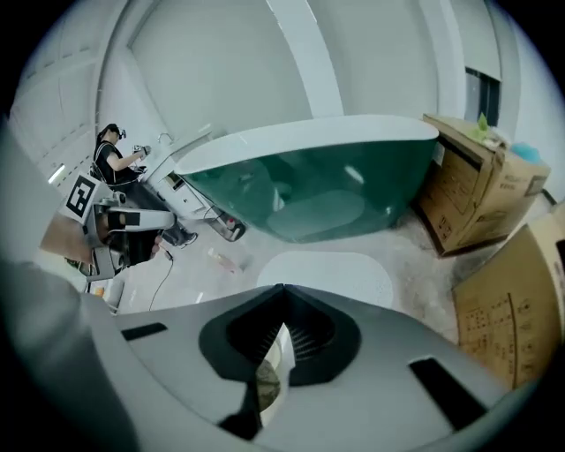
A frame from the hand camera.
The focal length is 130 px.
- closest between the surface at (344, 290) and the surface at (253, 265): surface at (344, 290)
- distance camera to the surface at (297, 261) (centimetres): 72.4
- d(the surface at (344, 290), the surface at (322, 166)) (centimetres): 53.8
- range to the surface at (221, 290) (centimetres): 73.4
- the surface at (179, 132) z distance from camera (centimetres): 106.9
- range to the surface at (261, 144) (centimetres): 85.3
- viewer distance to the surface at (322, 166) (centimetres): 37.4
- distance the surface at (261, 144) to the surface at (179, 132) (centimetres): 108.3
